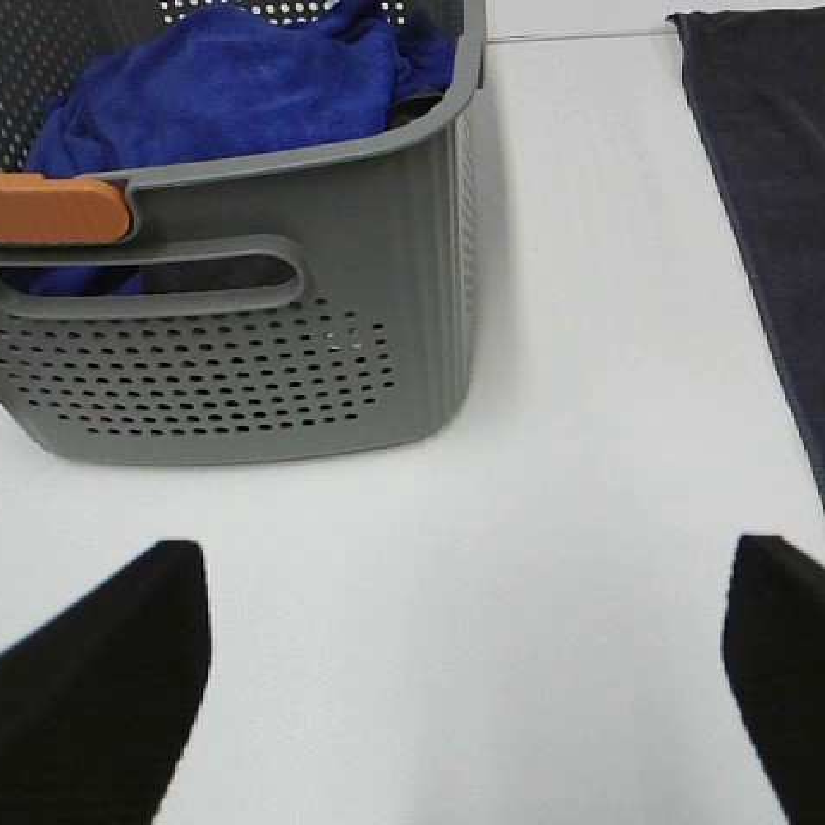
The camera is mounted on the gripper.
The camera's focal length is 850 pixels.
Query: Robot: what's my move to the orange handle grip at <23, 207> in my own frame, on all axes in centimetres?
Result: left by 14.4, up by 2.4 and forward by 18.5
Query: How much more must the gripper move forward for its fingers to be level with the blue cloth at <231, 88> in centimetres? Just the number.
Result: 39.3
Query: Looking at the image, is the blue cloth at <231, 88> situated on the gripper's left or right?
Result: left
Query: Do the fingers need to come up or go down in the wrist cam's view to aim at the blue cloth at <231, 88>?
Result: up
